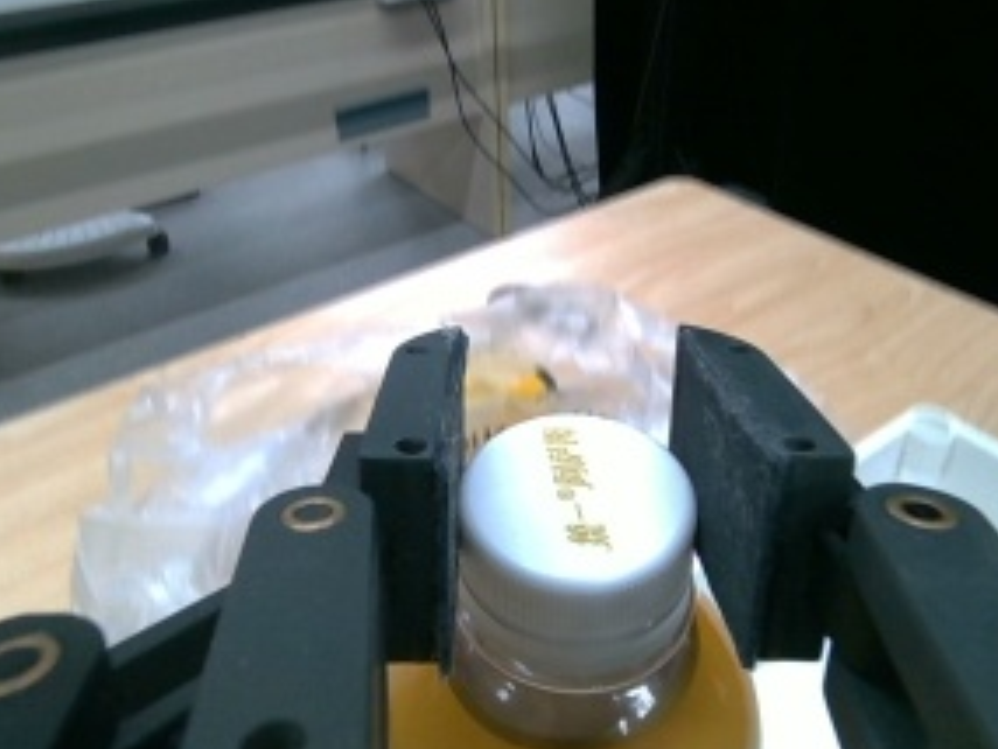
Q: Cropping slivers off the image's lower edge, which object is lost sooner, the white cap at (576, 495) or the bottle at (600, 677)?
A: the bottle
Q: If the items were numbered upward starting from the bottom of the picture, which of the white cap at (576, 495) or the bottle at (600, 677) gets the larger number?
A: the white cap
